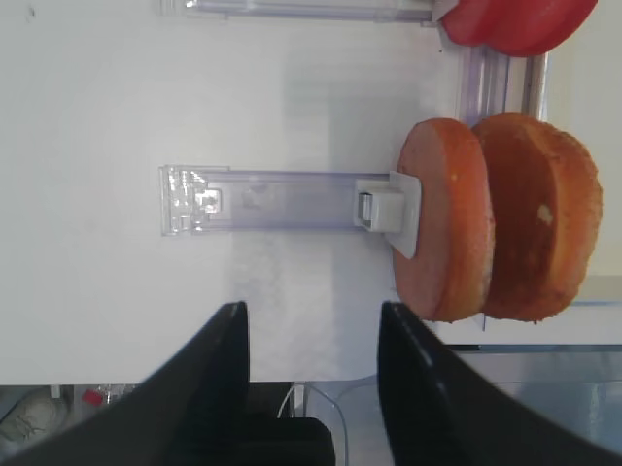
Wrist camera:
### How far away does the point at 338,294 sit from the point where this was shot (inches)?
Approx. 11.3 in.

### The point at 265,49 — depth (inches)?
Approx. 10.2 in.

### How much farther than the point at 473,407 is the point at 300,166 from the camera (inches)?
Approx. 7.8 in.

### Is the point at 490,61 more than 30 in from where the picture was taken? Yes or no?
No.

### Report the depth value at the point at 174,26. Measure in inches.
Approx. 10.0 in.

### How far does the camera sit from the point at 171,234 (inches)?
Approx. 10.7 in.

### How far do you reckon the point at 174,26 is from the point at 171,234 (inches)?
Approx. 4.4 in.

